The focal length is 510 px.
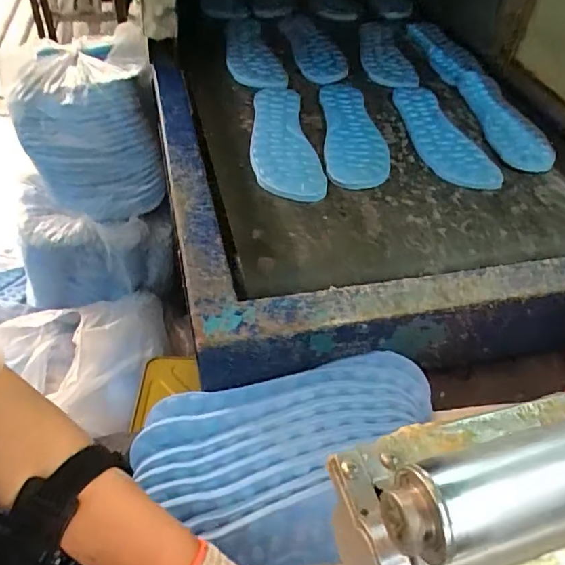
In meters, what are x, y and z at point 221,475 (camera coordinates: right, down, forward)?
(-0.048, 0.155, 0.400)

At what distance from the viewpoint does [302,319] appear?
1.458 ft

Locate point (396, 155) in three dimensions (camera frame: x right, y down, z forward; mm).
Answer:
(147, -163, 657)

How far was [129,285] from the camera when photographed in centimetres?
100.9

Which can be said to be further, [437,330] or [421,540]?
[437,330]

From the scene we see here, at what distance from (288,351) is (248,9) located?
2.403 feet

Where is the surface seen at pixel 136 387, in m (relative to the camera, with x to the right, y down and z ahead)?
(-0.261, 0.188, 0.905)

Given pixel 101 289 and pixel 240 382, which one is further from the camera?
pixel 101 289

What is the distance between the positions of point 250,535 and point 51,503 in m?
0.152

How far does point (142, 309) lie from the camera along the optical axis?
90.9cm

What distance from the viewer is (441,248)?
1.814 ft

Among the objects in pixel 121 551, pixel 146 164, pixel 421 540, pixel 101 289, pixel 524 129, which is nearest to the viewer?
pixel 421 540

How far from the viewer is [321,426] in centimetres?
42.3

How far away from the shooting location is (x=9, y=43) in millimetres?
1985

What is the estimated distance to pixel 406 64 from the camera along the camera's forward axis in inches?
32.64

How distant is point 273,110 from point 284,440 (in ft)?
1.481

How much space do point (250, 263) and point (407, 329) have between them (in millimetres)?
166

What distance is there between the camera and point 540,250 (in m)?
0.574

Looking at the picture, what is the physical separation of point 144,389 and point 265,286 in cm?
43.2

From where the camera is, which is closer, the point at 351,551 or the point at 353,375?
the point at 351,551

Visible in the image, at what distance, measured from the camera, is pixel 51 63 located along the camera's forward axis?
96.5 centimetres

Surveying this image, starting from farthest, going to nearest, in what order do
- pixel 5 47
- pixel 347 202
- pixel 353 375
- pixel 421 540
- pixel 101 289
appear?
pixel 5 47
pixel 101 289
pixel 347 202
pixel 353 375
pixel 421 540

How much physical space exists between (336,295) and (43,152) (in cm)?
71.4
